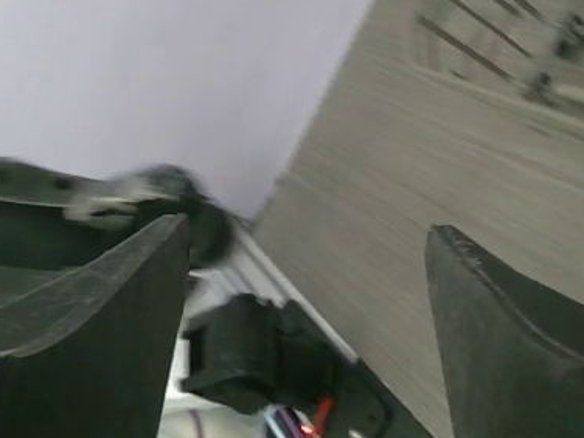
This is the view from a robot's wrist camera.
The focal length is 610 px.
Estimate the camera's range to pixel 103,190. (Unit: mm)
Answer:
252
Can you tell how far pixel 97,168 is from the camera? (Unit: mm)
Answer:
745
I'd like to know the distance between pixel 494,347 and pixel 97,168. (Unit: mm)
Answer:
707
Estimate how far from the lens pixel 326,17 is. (Unit: mm)
Answer:
790
